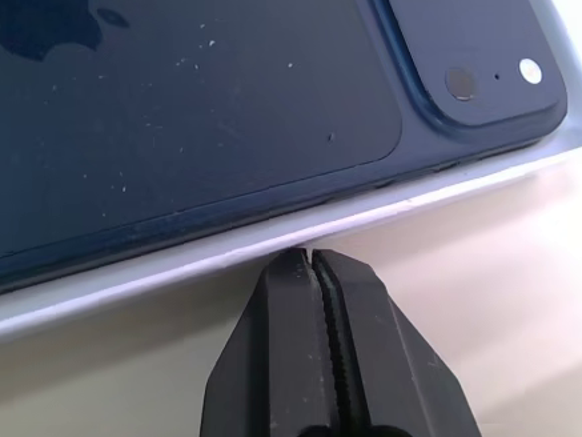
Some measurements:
- From this vantage point, how far off is the phone near [111, 84]? Answer "None" if you can't see it.
- 81 mm
- Give the depth of point [562, 263] relative to the camera.
- 139 mm
- Please give distance of point [236, 5] from point [69, 17].
- 28 mm
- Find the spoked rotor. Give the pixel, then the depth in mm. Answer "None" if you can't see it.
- None
